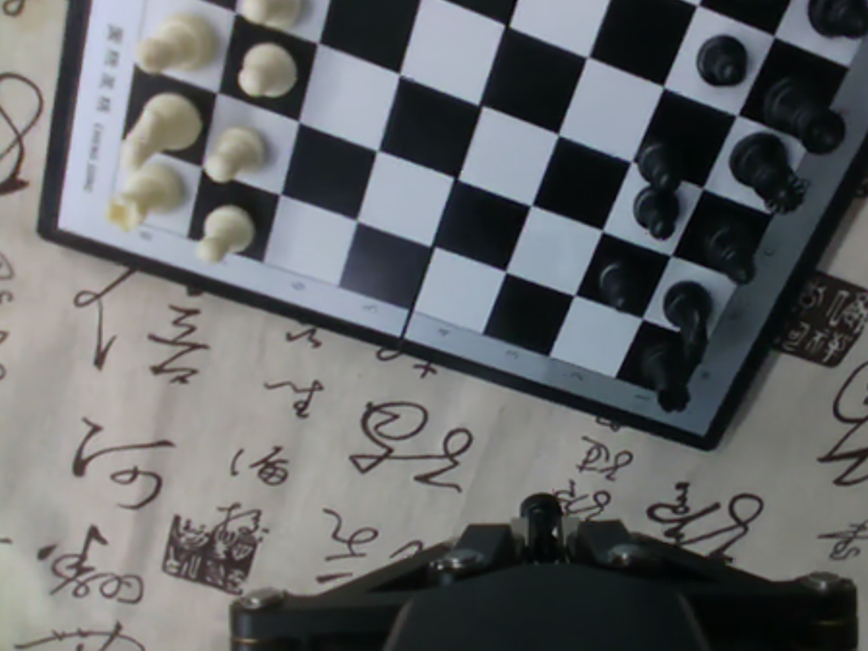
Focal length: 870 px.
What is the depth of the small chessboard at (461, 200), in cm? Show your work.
Physical size ≈ 23.1 cm
Edges: (43, 200), (843, 200)
Size in pixels = 843 − 43 = 800 px
Distance = focal length × physical size ÷ size in pixels = 870 × 23.1 ÷ 800 = 25.1 cm
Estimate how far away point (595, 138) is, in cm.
24.6
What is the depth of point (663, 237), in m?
0.237
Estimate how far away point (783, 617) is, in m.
0.117
